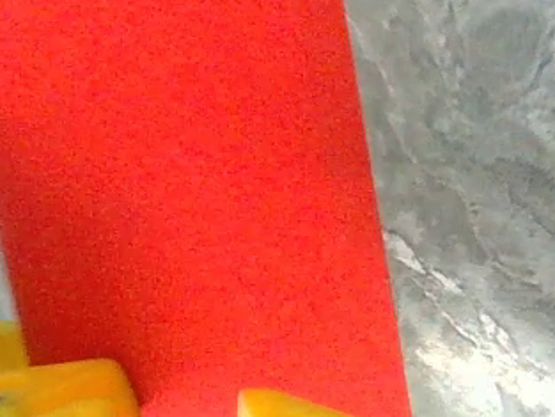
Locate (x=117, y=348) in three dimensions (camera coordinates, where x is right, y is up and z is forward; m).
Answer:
(-0.035, -0.031, 0.151)

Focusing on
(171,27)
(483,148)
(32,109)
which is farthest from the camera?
(32,109)

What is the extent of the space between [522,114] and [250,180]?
0.047 meters

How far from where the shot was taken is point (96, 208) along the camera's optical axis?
5.69 inches

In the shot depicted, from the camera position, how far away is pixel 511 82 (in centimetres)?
9.7

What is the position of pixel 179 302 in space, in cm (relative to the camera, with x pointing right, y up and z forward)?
(-2.0, -1.9, 13.9)

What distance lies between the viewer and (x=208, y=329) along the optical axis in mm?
137

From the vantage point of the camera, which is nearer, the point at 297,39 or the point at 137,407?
the point at 297,39

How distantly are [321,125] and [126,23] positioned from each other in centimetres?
4.3

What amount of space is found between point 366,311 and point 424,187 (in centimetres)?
2.5

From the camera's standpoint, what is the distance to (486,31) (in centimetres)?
9.7

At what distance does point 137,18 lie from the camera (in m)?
0.127

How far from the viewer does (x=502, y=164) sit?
10.1 cm

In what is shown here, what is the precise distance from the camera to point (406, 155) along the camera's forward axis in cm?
11.0

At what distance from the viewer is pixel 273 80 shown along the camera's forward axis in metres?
0.118

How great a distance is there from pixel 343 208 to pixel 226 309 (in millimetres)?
32

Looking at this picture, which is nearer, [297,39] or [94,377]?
[297,39]

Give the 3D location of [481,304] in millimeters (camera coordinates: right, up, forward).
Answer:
(30, -14, 110)

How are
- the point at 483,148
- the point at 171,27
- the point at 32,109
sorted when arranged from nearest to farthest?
the point at 483,148, the point at 171,27, the point at 32,109

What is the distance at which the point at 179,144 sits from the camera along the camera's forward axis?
12.9 centimetres

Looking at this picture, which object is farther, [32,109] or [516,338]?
[32,109]

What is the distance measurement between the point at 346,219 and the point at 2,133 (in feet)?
0.276

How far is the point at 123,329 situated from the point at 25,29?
69 mm
